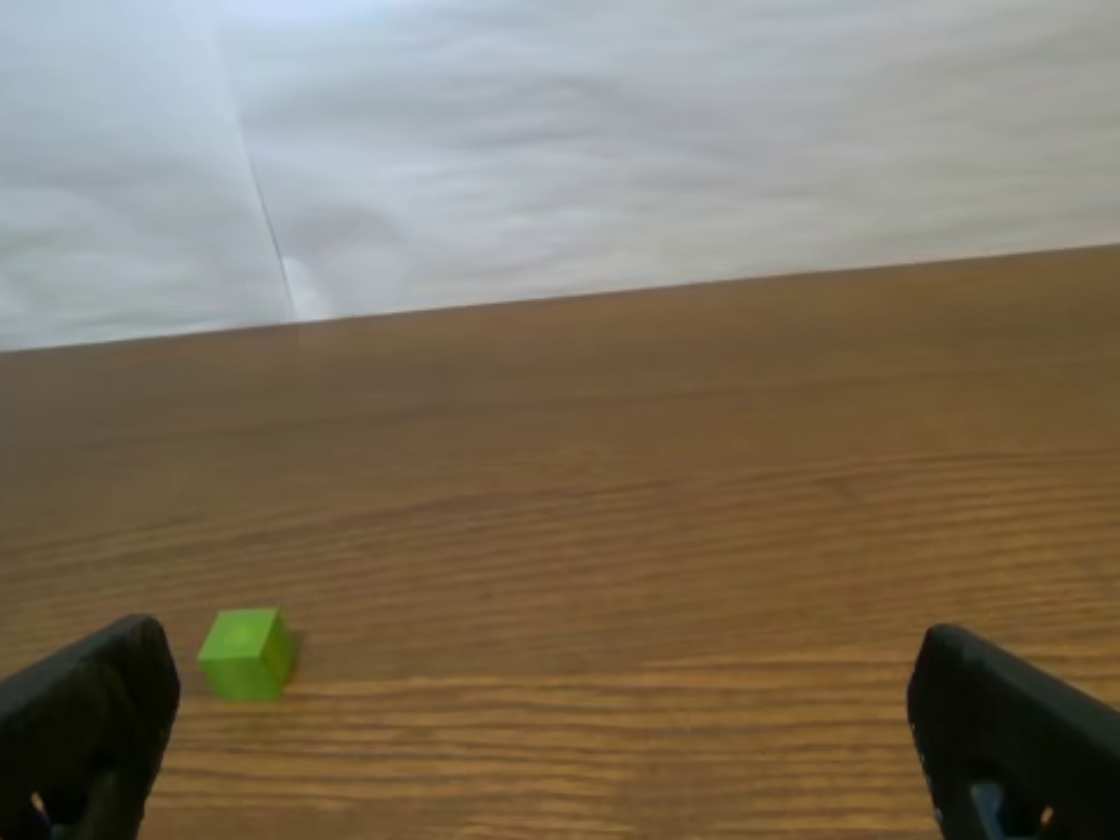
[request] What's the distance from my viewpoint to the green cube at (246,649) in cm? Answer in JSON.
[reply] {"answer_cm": 31.5}
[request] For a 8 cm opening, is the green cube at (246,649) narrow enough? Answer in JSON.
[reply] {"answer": true}
